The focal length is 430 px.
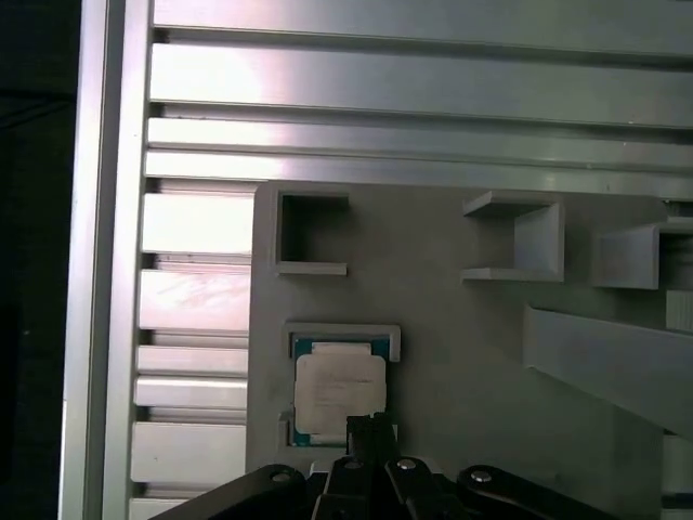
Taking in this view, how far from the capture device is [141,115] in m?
0.225

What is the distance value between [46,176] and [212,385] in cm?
109.6

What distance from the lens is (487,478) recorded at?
0.099 metres

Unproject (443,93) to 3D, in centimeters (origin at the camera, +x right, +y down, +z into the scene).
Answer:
(5.3, -9.2, 23.0)

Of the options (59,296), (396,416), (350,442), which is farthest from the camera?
(59,296)

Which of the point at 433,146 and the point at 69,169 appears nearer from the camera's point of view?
the point at 433,146

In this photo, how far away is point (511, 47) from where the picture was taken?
0.759 feet

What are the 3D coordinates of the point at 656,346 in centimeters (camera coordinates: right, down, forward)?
(9.7, 2.5, 13.2)

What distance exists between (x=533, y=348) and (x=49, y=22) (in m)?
1.332

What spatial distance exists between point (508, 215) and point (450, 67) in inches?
3.43

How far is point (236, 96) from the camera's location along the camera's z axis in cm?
22.7

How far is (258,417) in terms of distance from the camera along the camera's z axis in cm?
21.8

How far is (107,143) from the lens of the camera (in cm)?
22.5

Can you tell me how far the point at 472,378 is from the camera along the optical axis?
0.222 metres

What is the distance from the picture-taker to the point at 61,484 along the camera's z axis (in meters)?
0.221

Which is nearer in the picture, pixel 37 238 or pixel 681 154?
pixel 681 154

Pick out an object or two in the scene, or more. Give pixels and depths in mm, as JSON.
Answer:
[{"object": "cpu", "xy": [337, 388], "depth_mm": 205}]

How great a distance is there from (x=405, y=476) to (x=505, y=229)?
0.506ft
